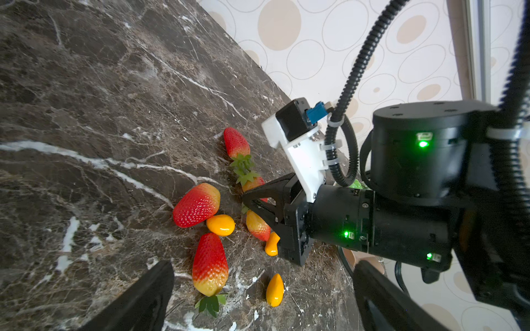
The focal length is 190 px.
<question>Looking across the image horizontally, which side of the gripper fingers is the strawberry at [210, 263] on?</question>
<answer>Left</answer>
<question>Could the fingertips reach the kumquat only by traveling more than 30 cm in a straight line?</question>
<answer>No</answer>
